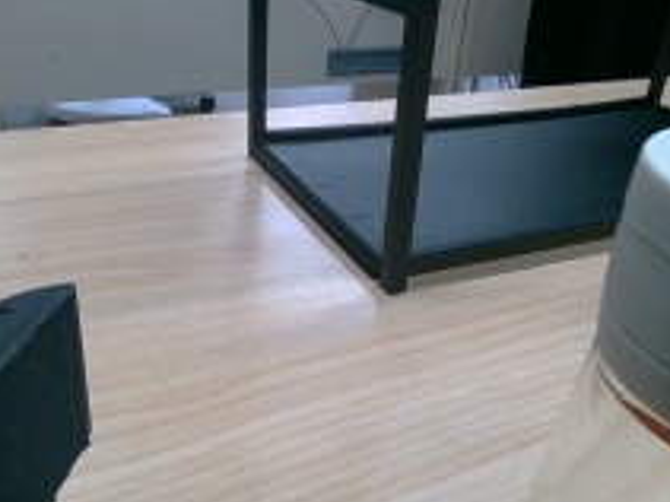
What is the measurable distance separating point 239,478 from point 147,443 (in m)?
0.039

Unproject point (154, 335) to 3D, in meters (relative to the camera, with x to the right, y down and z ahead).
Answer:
(-0.082, 0.038, 0.309)

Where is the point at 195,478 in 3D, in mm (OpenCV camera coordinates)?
(-49, 79, 236)

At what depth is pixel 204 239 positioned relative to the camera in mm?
400

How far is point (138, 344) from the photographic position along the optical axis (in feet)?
0.994

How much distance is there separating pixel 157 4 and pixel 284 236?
4.445 feet

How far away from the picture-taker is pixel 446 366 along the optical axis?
309 mm

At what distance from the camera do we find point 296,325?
32.7 cm

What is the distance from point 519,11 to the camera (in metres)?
2.008

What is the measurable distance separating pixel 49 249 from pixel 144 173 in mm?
128

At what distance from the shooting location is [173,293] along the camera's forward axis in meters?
0.343

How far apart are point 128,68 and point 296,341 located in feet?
4.817

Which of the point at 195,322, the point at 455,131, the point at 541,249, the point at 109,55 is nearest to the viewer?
the point at 195,322

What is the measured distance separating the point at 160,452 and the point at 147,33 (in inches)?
60.17

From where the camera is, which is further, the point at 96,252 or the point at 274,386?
the point at 96,252

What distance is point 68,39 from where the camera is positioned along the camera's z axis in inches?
60.58

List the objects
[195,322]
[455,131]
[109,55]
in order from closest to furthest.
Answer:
[195,322] → [455,131] → [109,55]

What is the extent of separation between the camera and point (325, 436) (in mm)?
261

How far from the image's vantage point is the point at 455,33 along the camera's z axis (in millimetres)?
1955

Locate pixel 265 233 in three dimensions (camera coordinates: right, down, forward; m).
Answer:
(-0.043, -0.010, 0.415)

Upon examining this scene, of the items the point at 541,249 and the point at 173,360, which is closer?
the point at 173,360

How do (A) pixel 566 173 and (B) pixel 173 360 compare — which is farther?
(A) pixel 566 173

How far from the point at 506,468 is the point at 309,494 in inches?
2.98
